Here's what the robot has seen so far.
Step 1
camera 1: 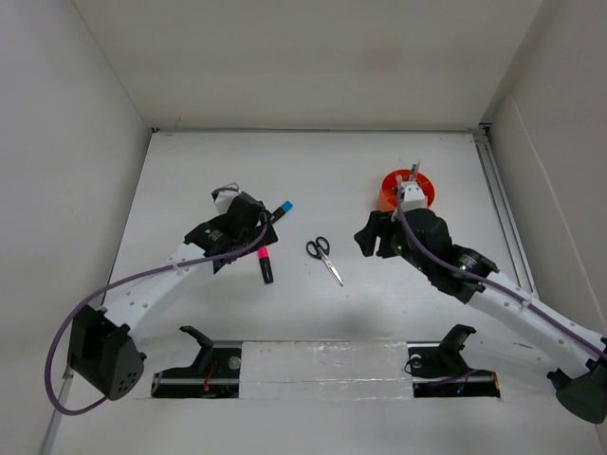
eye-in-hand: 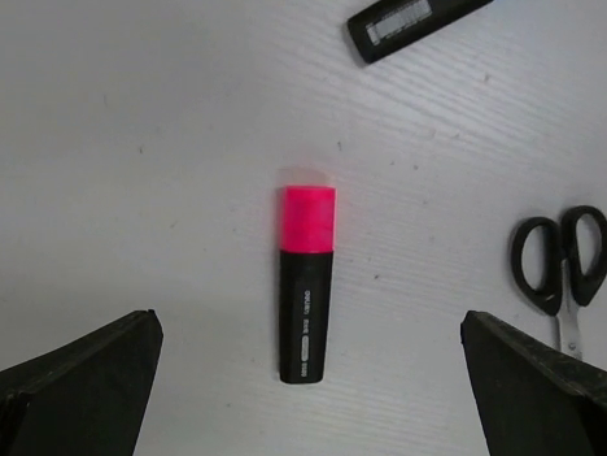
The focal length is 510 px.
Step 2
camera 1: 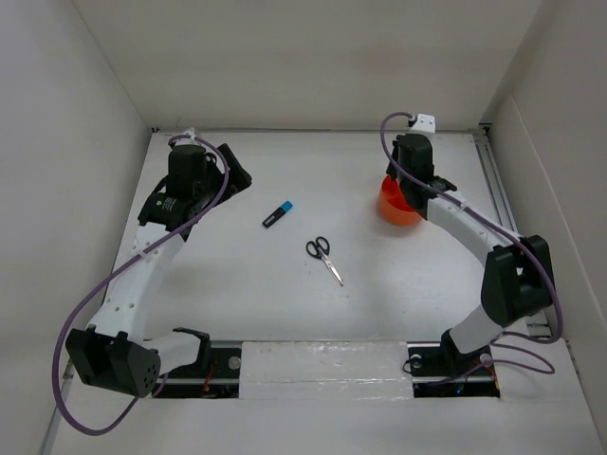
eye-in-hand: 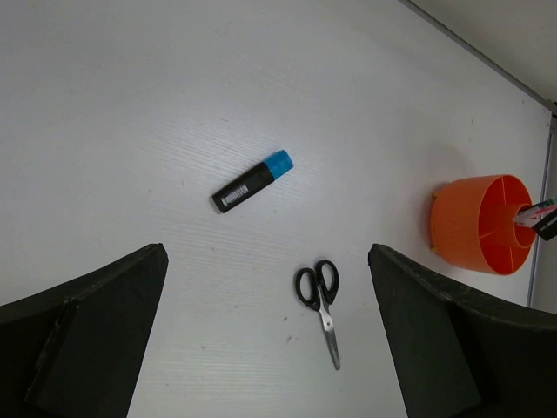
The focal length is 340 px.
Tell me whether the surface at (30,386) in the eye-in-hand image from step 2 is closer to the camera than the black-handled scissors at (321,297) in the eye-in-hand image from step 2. yes
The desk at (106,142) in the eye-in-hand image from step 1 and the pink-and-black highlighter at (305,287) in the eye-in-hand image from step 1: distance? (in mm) about 117 mm
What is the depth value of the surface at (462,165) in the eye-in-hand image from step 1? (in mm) about 278 mm
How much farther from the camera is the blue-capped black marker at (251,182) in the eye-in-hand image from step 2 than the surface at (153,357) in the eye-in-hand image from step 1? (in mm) 245 mm
